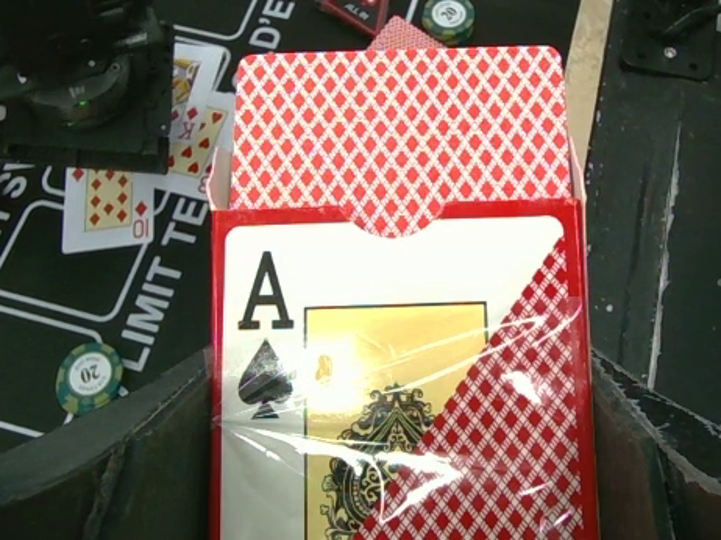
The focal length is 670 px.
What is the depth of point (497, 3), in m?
0.547
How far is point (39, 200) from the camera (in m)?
0.475
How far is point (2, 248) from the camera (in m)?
0.461
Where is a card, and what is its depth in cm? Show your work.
Pixel: (108, 195)
Opposite edges: (63, 211), (152, 211)
Span in pixels = 152 - 63 = 89 px
Physical span: about 6.3 cm
Depth = focal length * physical span / span in pixels = 670 * 6.3 / 89 = 47.4 cm
